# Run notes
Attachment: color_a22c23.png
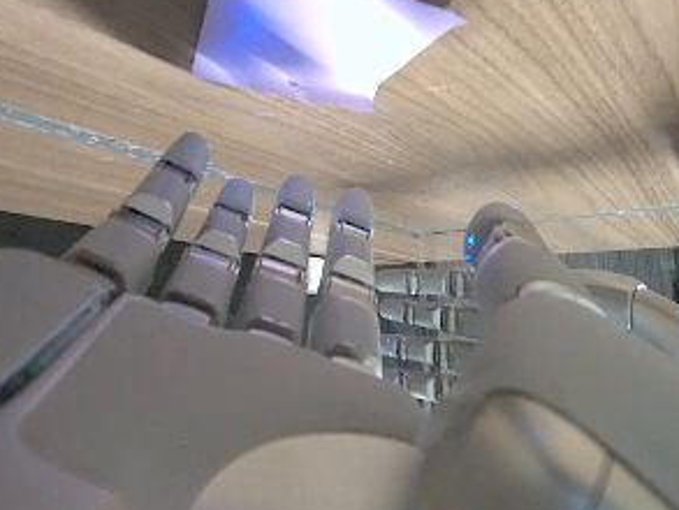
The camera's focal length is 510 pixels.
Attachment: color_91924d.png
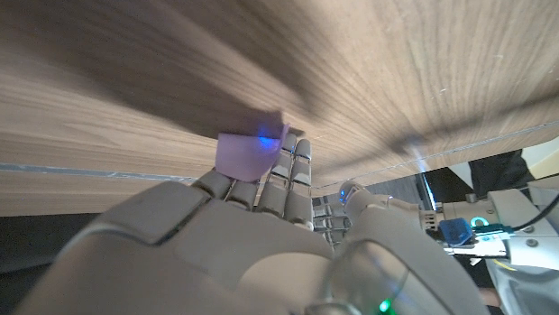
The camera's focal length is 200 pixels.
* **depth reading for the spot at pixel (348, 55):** 0.092 m
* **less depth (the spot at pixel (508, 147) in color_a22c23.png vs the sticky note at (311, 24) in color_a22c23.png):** the sticky note at (311, 24) in color_a22c23.png
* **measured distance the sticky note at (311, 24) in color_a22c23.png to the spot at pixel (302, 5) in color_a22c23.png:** 0.010 m
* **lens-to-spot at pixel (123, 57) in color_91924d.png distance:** 0.080 m
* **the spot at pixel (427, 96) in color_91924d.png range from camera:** 0.128 m
